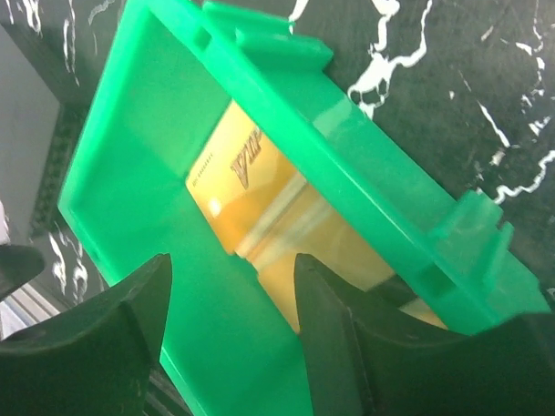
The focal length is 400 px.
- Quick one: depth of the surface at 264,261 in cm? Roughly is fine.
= 21
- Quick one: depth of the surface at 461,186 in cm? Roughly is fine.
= 16
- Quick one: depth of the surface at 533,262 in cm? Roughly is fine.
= 15
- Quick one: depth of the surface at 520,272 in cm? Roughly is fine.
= 15
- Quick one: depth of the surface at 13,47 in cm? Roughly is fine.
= 28
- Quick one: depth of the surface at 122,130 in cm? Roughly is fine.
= 16
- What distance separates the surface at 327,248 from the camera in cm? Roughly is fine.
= 18
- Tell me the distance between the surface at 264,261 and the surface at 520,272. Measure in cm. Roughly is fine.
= 11
